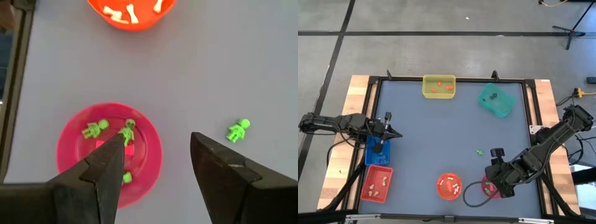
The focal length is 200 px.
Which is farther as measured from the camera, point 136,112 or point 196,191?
point 196,191

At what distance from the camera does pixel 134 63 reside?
267 mm

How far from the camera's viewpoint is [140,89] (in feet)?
0.878

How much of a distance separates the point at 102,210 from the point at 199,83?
0.774 feet

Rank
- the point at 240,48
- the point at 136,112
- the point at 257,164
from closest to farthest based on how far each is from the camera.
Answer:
the point at 257,164
the point at 136,112
the point at 240,48

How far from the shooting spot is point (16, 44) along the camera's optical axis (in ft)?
0.823

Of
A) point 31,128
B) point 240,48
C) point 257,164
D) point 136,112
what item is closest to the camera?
point 257,164

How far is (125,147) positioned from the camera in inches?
10.28

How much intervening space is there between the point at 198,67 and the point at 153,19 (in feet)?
0.286

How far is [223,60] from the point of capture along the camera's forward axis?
27.8 centimetres

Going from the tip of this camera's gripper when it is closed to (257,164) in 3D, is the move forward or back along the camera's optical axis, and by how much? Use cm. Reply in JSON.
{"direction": "back", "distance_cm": 3.7}

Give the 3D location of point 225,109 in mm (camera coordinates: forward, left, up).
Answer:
(278, -103, 4)

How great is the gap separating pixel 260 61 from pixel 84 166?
29.0 centimetres

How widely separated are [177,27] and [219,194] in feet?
0.799

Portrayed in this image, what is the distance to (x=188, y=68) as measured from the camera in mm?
274

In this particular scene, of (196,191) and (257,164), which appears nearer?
(257,164)

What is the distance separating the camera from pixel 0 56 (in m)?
0.411

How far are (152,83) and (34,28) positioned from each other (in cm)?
17.4

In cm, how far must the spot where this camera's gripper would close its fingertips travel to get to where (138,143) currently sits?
15.6

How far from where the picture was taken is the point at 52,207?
0.035 m

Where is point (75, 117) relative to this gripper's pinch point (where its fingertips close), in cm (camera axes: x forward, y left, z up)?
(10.9, 8.5, 1.2)

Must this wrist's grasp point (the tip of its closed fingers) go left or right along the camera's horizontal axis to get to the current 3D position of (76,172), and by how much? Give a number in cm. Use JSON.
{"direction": "left", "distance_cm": 2.8}

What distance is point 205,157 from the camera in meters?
0.087

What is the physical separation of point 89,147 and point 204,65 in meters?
0.188

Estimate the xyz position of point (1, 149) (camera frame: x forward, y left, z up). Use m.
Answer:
(0.251, 0.193, -0.049)

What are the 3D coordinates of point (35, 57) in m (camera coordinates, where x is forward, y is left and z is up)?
(0.256, 0.151, 0.072)

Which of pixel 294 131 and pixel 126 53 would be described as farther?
pixel 294 131
